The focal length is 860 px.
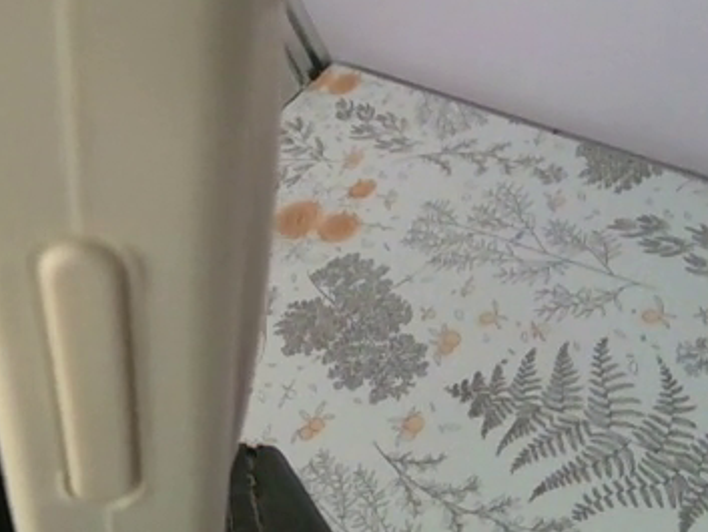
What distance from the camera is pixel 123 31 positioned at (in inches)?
1.55

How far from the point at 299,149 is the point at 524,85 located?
19.3cm

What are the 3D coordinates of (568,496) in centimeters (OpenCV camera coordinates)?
(10.1, 11.2, 46.2)

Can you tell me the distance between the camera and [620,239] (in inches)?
21.75

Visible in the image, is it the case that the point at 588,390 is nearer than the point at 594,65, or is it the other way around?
the point at 588,390

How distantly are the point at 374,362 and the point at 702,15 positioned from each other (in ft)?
0.862

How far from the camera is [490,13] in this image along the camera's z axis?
587 mm

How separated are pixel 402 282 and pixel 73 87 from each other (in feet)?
1.813

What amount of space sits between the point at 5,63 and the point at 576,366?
0.490 meters

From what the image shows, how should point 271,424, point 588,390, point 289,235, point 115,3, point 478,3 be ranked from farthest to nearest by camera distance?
point 289,235 → point 478,3 → point 271,424 → point 588,390 → point 115,3

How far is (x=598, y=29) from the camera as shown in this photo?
20.77 inches

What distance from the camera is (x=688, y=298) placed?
511mm

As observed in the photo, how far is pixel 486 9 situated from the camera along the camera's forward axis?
1.923 ft

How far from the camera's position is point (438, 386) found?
0.529 meters

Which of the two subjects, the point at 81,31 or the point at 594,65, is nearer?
the point at 81,31

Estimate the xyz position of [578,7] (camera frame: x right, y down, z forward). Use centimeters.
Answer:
(12.7, -15.1, 52.5)

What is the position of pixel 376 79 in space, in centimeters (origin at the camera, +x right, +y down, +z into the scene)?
(1.7, -16.1, 75.2)

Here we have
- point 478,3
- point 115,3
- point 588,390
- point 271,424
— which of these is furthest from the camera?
point 478,3

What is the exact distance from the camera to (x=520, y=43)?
59.0 centimetres

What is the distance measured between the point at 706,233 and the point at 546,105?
14.3 centimetres

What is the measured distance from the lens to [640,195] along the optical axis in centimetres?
56.8

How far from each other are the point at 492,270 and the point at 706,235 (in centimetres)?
11.8

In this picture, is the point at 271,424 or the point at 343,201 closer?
the point at 271,424
